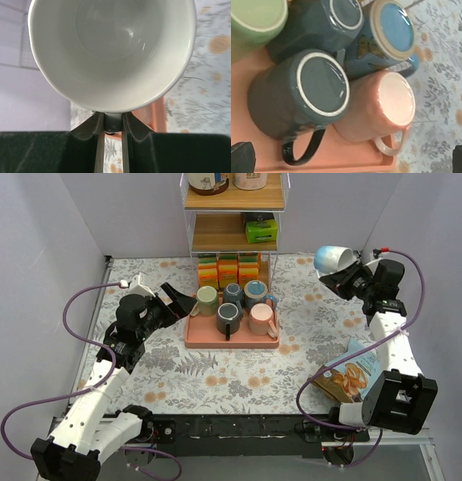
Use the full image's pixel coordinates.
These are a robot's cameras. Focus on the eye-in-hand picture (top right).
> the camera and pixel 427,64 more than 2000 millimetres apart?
no
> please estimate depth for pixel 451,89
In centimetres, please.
74.9 centimetres
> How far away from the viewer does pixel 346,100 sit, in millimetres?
378 millimetres
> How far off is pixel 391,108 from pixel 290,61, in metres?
0.145 metres
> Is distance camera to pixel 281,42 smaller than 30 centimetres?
no
